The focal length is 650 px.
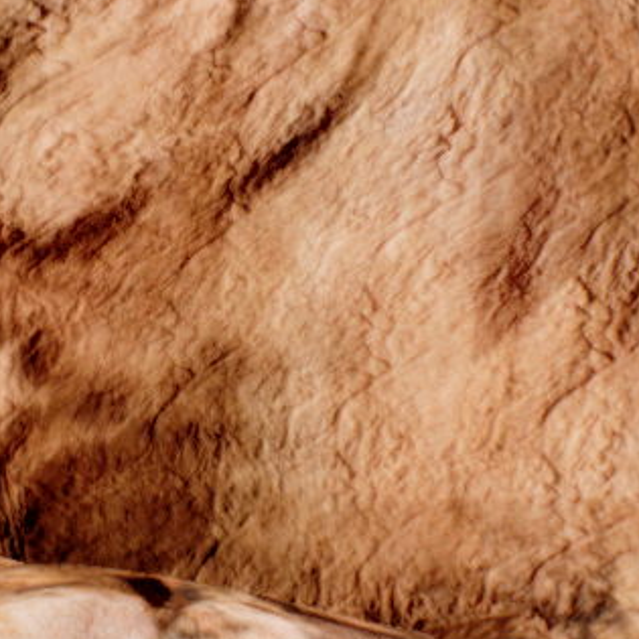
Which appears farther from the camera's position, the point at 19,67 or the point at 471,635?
the point at 471,635

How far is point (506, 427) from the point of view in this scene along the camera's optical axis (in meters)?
3.37

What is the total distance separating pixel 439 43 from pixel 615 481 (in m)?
2.21

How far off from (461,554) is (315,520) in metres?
0.71

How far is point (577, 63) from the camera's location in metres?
3.44

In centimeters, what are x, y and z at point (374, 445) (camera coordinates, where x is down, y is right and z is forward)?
(60, 23, 334)

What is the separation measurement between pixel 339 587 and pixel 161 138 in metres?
2.45

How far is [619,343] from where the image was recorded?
350 centimetres

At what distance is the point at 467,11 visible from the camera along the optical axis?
3.17 meters

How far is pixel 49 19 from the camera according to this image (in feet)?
9.89

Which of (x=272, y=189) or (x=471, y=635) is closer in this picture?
(x=272, y=189)

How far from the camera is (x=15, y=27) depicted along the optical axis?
3010mm

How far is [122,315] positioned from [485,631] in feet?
7.96

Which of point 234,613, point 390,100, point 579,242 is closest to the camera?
point 234,613

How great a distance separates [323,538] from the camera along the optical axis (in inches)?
135

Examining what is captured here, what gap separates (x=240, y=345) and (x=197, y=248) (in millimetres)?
541

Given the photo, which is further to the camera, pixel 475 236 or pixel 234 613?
pixel 475 236

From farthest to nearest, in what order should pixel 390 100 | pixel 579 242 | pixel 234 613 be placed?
pixel 579 242
pixel 390 100
pixel 234 613

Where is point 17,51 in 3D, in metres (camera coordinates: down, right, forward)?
(-1.37, -1.54, 2.99)

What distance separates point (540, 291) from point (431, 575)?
1495 millimetres

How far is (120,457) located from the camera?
3169 mm

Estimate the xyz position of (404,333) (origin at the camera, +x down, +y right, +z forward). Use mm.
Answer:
(57, 375, 3299)

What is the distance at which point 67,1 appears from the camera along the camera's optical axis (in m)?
3.03
